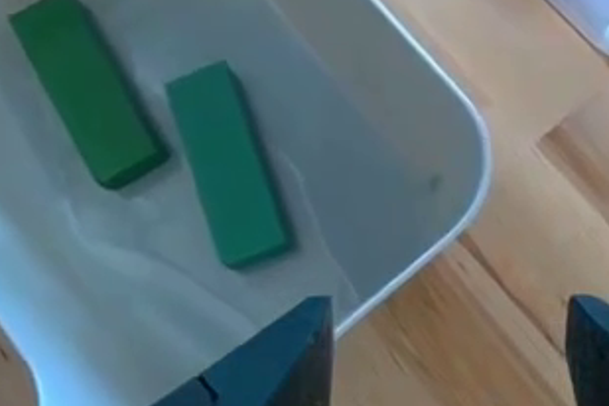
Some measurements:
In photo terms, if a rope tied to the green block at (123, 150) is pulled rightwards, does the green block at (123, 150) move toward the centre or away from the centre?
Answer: toward the centre
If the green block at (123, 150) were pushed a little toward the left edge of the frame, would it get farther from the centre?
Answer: yes
